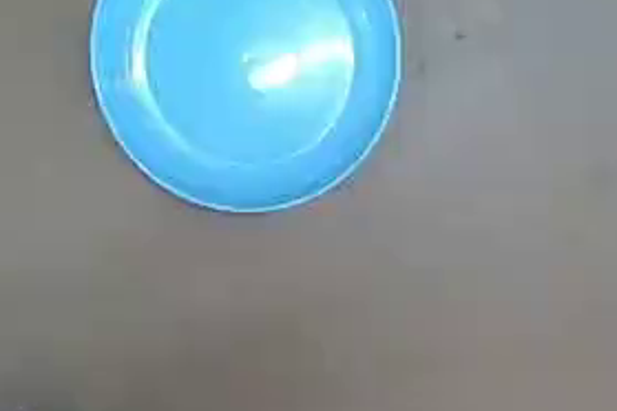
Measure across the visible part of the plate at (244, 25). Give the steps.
Physical size ≈ 19.8 cm
Edge pixels: (91, 53), (399, 53)
Size in pixels = 399 - 91 = 308 px
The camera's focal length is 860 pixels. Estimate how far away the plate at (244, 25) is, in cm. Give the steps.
Depth = focal length × physical size / size in pixels = 860 × 19.8 / 308 = 55.3 cm
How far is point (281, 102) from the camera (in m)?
0.572
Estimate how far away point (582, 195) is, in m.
0.597
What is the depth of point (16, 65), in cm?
56.5
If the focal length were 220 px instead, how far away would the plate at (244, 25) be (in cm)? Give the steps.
Depth = focal length × physical size / size in pixels = 220 × 19.8 / 308 = 14.1 cm
